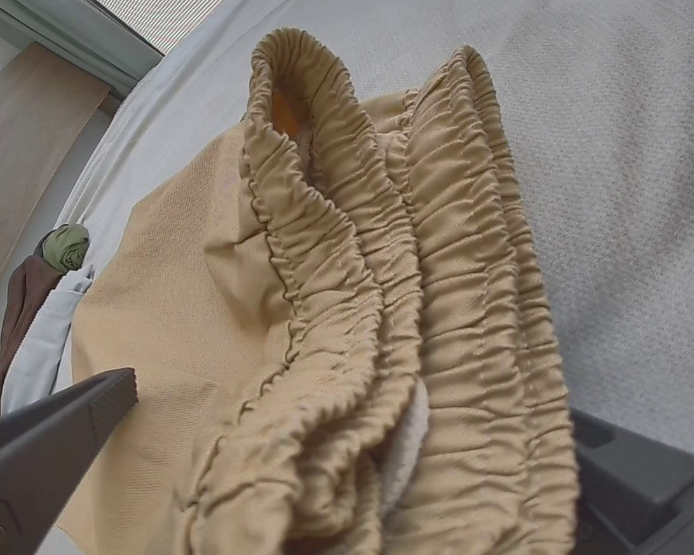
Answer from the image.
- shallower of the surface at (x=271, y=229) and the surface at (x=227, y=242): the surface at (x=271, y=229)
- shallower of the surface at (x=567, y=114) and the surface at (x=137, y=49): the surface at (x=567, y=114)
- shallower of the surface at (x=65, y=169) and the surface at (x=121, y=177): the surface at (x=121, y=177)
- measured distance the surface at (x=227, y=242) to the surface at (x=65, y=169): 1164 millimeters
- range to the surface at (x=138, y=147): 442 millimeters
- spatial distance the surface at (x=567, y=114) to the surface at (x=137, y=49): 1363 millimeters
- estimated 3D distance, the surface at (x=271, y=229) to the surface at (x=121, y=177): 509 millimeters
